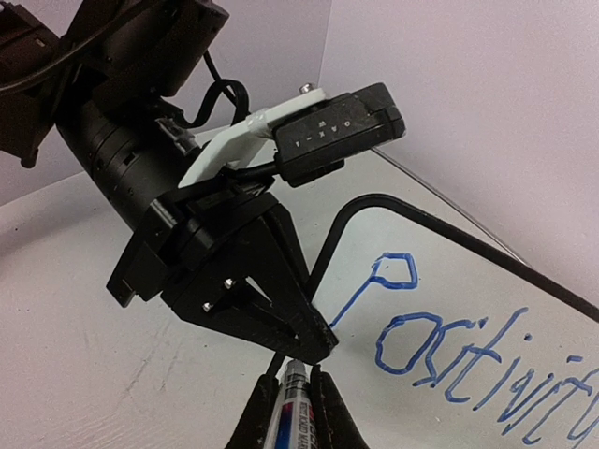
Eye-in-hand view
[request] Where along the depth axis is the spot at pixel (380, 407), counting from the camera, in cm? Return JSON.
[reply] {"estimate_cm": 16.1}
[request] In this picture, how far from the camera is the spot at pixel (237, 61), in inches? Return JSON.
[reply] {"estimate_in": 21.7}
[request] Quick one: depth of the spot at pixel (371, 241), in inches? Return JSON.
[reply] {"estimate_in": 5.8}
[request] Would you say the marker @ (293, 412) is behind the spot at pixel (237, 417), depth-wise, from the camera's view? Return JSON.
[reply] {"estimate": false}
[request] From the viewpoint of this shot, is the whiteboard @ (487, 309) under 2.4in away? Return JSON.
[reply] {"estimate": false}
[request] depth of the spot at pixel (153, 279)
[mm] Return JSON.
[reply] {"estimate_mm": 131}
